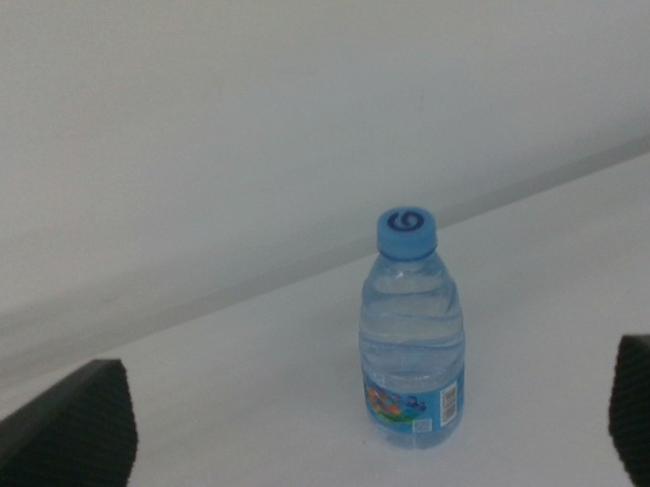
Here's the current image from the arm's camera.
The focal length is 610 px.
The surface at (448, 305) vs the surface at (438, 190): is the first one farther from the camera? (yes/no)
no
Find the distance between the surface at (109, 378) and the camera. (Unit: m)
0.110 meters
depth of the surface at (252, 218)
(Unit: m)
0.554 meters
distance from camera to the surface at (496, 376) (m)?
0.442 meters
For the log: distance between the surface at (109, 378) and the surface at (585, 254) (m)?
0.503 meters
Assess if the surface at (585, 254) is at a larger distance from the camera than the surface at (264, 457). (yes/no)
yes
